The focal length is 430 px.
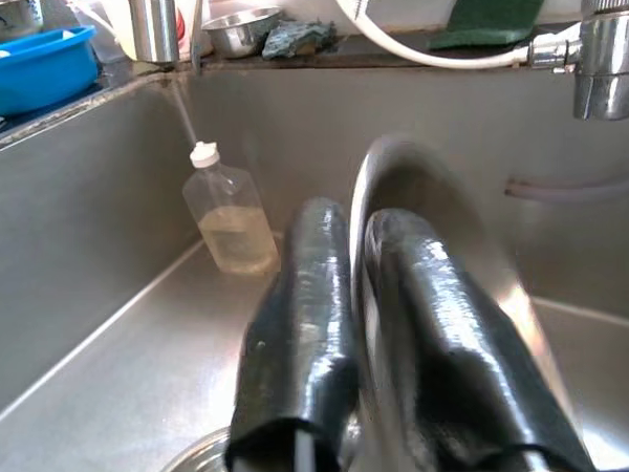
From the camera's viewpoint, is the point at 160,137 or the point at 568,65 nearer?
the point at 568,65

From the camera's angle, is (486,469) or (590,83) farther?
(590,83)

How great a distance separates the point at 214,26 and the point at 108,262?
28.3 cm

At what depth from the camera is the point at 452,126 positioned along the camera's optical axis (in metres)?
0.338

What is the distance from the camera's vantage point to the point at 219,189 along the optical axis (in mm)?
448

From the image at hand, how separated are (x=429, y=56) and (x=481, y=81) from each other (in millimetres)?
43

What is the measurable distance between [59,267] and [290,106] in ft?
0.943

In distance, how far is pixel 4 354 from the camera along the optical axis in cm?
40.6

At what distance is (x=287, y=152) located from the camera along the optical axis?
1.489 feet

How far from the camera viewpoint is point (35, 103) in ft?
1.358

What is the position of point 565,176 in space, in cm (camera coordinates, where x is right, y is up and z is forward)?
(18.9, 4.5, 31.2)

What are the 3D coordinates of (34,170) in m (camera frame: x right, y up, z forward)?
(-0.263, 0.062, 0.389)

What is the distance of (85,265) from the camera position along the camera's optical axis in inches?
17.67

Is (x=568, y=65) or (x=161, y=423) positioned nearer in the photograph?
(x=568, y=65)

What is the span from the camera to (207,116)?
48.8 centimetres

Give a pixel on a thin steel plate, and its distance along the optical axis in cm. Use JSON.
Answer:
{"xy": [419, 187], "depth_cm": 17.9}

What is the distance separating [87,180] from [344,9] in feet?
1.002

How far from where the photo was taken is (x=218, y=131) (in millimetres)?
491
